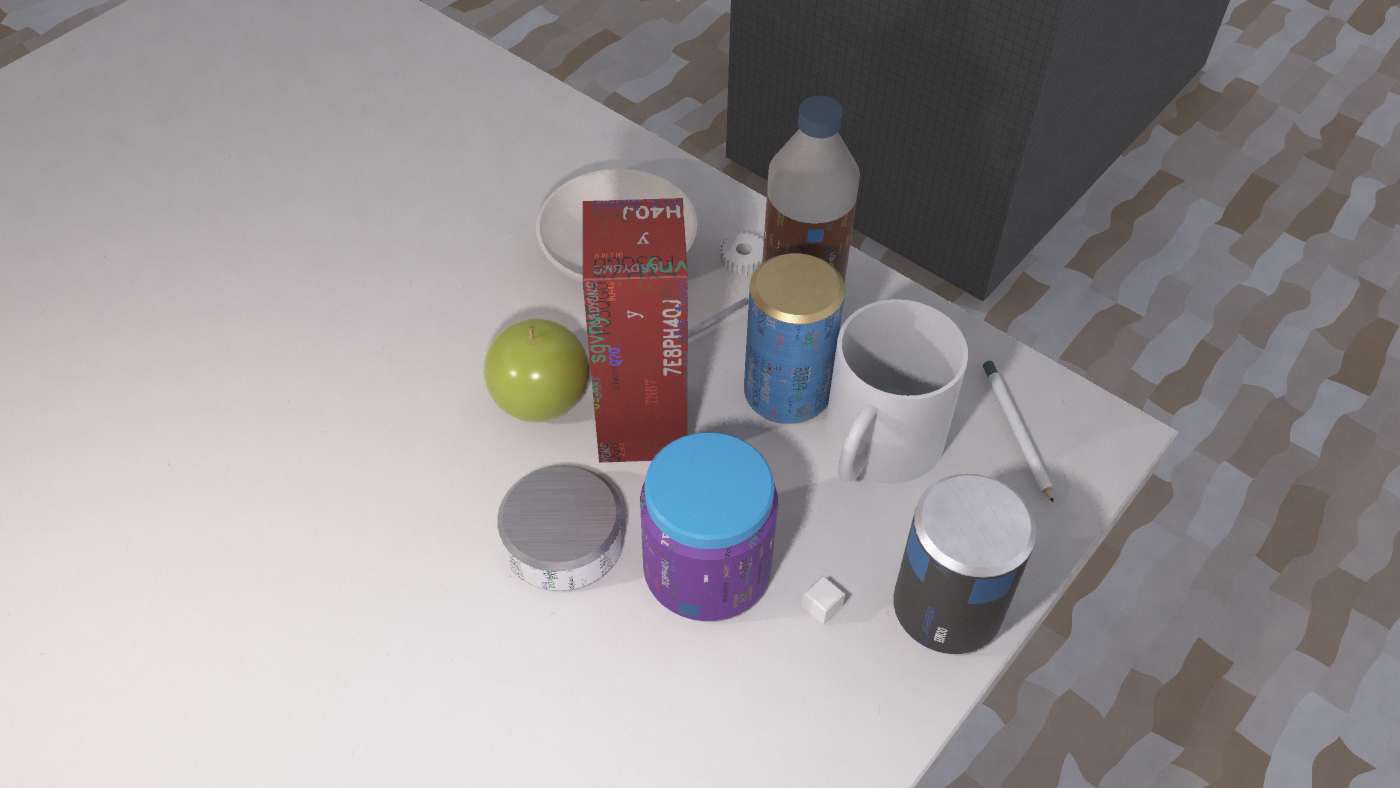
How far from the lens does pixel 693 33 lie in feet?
8.22

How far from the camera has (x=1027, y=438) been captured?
94.7 cm

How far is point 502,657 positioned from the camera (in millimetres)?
844

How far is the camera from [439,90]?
3.933 feet

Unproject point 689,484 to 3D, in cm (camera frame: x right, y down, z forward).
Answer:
(-0.7, 5.7, 80.3)

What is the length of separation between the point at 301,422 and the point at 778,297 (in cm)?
37.1

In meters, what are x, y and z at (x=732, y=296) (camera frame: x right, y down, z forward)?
(0.026, -0.079, 1.043)

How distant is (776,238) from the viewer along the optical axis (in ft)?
3.16

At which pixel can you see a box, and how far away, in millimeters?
(636, 324), 821 millimeters

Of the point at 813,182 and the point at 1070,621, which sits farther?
the point at 1070,621

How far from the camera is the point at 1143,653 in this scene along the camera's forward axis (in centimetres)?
169.6

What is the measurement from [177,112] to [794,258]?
2.070ft

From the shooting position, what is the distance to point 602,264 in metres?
0.79

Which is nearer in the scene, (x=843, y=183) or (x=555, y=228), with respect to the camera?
(x=843, y=183)

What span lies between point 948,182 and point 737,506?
128.0cm

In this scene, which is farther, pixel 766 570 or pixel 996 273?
pixel 996 273

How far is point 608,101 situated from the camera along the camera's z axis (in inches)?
93.55

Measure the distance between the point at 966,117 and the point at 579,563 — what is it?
3.996 ft
